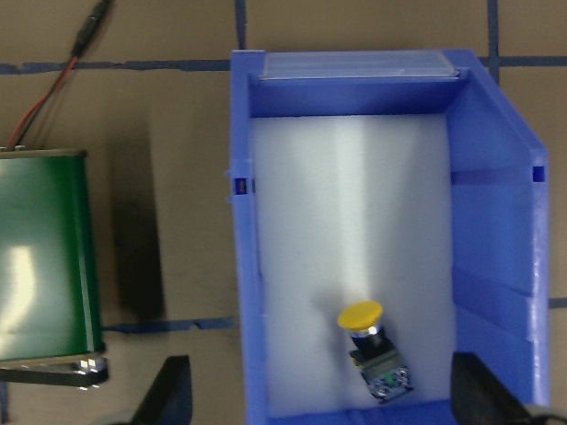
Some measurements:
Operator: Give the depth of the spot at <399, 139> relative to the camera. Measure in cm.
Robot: 37.6 cm.
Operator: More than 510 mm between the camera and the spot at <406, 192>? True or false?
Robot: False.
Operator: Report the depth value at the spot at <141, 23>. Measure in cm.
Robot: 38.6 cm.
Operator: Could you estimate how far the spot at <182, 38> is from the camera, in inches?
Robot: 15.3 in.
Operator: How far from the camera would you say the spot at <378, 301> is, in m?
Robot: 0.379 m.
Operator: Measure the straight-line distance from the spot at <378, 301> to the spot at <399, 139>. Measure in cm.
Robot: 14.4 cm.
